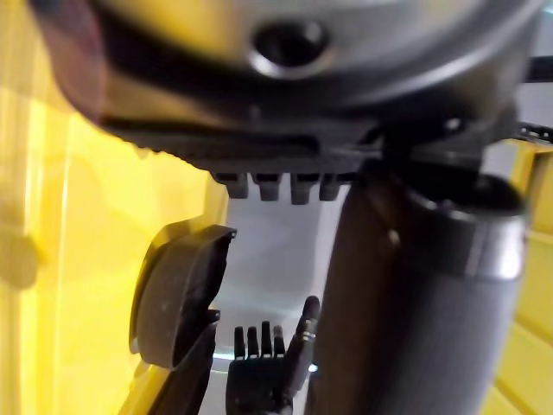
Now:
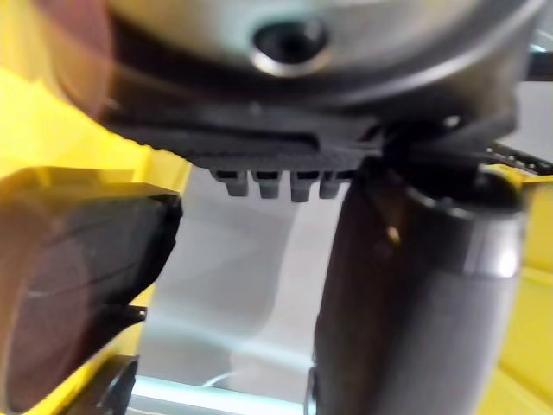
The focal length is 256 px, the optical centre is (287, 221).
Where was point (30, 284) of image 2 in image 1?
[170, 279]
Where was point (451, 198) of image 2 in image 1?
on the gripper
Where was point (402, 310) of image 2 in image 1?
on the gripper
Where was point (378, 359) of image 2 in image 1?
on the gripper
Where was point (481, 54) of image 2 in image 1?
on the gripper
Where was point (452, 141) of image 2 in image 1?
on the gripper
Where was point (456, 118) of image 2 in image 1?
on the gripper
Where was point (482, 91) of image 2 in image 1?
on the gripper
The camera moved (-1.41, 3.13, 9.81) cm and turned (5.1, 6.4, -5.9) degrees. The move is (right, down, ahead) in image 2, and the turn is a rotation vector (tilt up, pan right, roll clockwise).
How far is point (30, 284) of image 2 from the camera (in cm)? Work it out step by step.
In image 1: (170, 279)
Lens distortion: small
Corrected for the turn = (170, 279) rotated by (-5.1, -6.4, 5.9) degrees = (123, 293)
Shift in x = 123 - 30 = 93 px
Pixels from centre = 123 - 287 = -164 px
Depth = (focal length × move right - pixels from centre × move ahead) / shift = (256 × (-1.41) - (-164) × 9.81) / 93 = (-360.96 - (-1608.84)) / 93 = 1247.88 / 93 = 13.4 cm
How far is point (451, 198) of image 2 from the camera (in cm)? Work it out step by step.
In image 1: it moves with the camera, so can't triangulate
Estimated depth ≈ 4.4 cm
